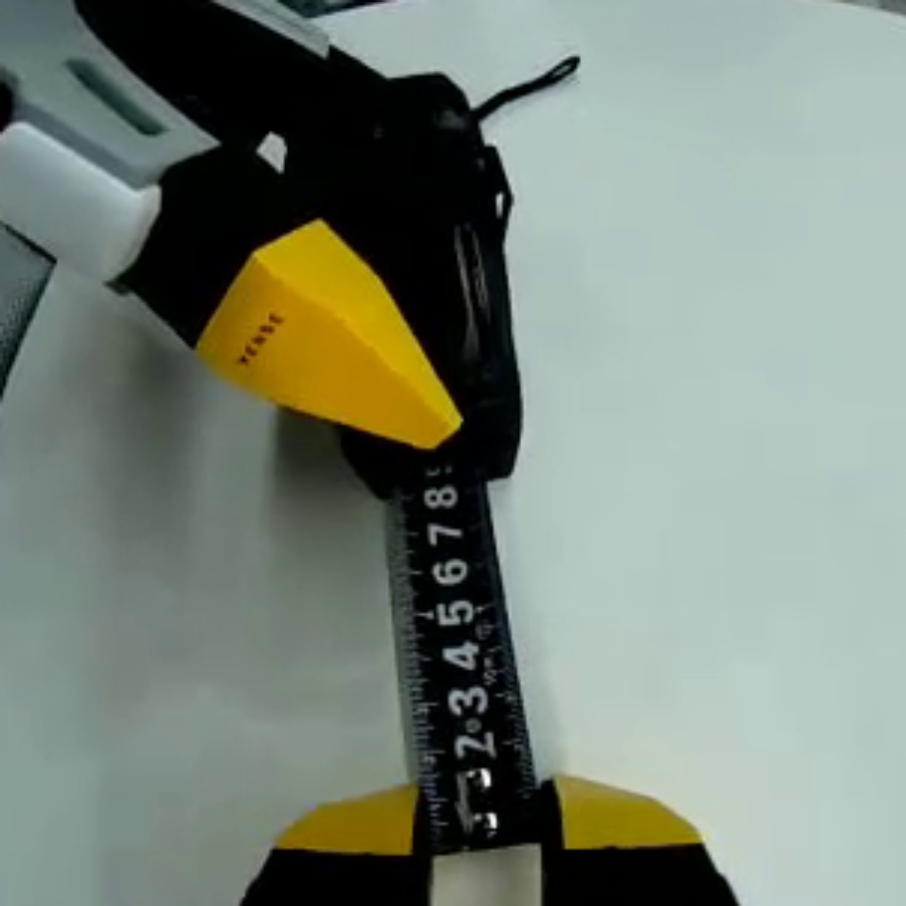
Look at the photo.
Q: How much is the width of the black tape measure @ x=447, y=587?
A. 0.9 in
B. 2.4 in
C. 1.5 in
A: A. 0.9 in
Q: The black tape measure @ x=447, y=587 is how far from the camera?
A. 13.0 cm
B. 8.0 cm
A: A. 13.0 cm
